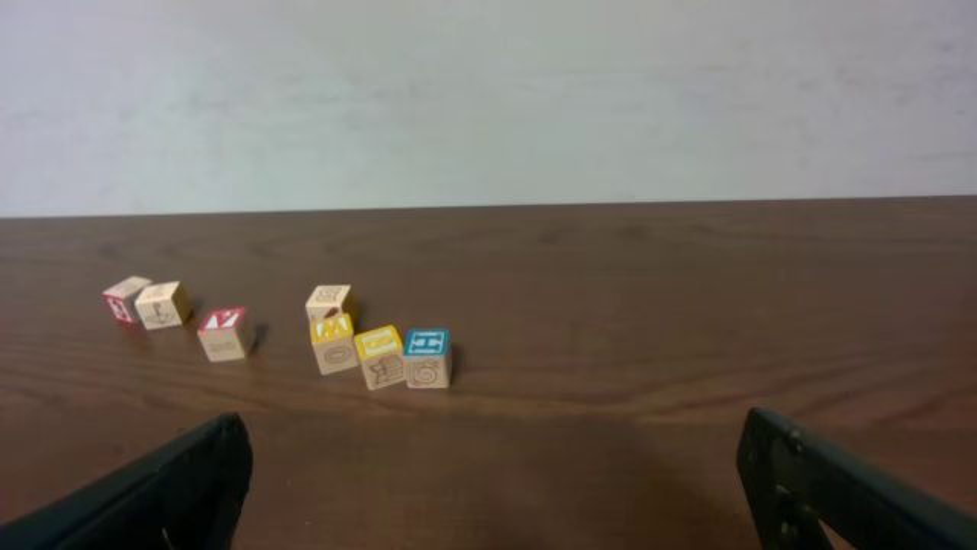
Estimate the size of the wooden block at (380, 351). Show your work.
True span: about 3.9 cm
Endpoints: (374, 331), (390, 384)
Apparent span = sqrt((390 - 374)^2 + (384 - 331)^2) = 55 px
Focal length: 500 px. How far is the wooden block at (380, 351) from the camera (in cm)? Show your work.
Distance from the camera = focal length * true span / apparent span = 500 * 3.9 / 55 = 35.5 cm
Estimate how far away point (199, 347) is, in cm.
40.7
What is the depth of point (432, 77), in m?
0.541
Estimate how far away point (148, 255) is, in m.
0.560
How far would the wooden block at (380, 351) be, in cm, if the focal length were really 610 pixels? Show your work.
Distance from the camera = focal length * true span / apparent span = 610 * 3.9 / 55 = 43.3 cm
